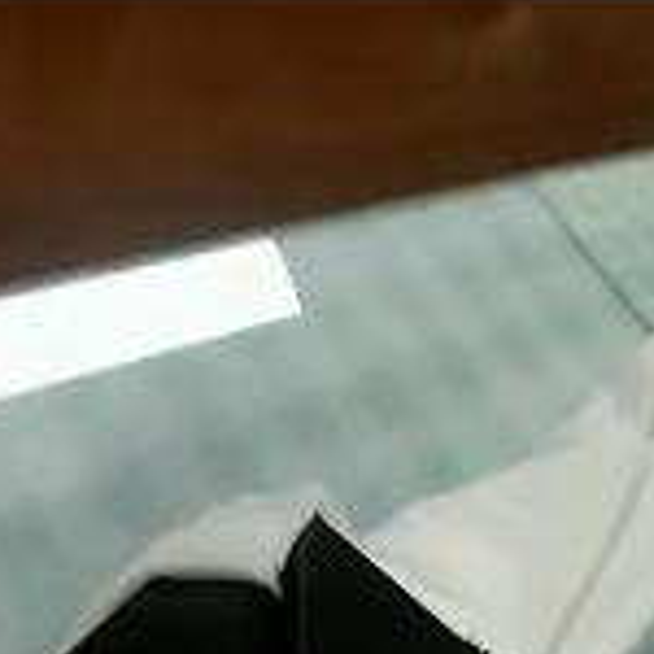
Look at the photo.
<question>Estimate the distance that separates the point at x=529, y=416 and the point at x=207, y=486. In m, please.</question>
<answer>Somewhere around 0.293 m.</answer>
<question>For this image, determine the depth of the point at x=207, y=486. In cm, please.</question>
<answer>67.7 cm, roughly.</answer>
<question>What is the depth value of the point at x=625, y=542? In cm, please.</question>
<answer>It's about 80.2 cm away.</answer>
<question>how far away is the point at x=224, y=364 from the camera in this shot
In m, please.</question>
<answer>Looks like 0.741 m.</answer>
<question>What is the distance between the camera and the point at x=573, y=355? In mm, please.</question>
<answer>911 mm, roughly.</answer>
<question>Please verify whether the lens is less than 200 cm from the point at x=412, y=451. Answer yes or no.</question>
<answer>Yes.</answer>
